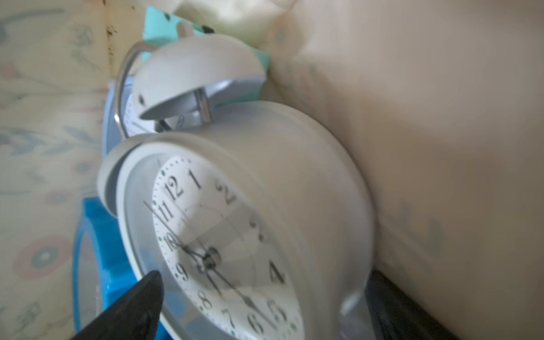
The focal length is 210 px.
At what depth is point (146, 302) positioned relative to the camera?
8.2 cm

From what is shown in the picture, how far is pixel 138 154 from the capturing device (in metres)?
0.078

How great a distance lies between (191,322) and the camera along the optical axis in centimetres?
10.0

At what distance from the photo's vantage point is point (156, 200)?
0.092m

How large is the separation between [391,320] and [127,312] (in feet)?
0.315

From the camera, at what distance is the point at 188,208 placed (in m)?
0.083

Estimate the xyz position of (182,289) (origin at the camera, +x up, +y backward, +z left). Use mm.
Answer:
(-54, -101, 44)

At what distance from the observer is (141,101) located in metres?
0.076

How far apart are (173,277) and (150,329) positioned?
0.020 m

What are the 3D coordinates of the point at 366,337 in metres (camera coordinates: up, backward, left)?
(-0.076, -0.104, -0.046)

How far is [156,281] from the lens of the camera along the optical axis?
0.292 ft

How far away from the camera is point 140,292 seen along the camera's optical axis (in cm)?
7.9

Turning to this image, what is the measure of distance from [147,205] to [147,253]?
0.98 inches

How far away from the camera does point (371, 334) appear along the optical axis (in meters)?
0.102

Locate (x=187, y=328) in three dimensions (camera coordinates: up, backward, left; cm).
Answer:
(-7.1, -10.0, 4.1)
